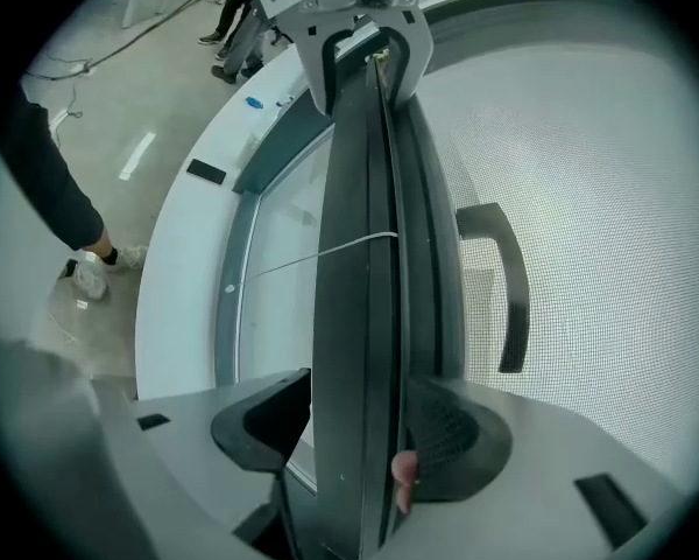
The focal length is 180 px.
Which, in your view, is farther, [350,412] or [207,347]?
[207,347]

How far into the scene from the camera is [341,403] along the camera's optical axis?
0.126 meters

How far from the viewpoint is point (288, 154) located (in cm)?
50.0

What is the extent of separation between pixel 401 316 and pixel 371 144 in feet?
0.538

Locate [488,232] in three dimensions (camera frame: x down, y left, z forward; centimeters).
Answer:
(-3.7, -10.4, 10.9)

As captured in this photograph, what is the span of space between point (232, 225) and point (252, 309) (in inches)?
13.77

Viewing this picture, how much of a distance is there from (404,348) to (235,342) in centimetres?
68.5

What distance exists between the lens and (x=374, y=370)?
103mm

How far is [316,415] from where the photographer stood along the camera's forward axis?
0.143m

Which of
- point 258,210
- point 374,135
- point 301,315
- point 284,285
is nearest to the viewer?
point 374,135

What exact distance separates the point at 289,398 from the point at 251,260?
25.92 inches

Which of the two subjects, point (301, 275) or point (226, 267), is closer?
point (301, 275)

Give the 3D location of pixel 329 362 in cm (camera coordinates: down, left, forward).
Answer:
(7.1, 1.8, 14.3)

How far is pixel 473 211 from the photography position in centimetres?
12.0

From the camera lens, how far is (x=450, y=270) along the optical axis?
0.092m

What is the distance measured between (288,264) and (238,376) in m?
0.497

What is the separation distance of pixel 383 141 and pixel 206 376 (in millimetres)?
835

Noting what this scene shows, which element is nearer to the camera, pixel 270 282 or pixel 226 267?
pixel 270 282

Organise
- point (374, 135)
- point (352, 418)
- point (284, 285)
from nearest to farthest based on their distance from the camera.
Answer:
point (352, 418), point (374, 135), point (284, 285)

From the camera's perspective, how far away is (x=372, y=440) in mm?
93

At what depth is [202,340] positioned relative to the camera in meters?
0.524

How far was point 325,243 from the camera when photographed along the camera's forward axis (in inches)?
6.93

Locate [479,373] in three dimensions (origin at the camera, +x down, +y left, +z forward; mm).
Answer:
(79, -109, 116)
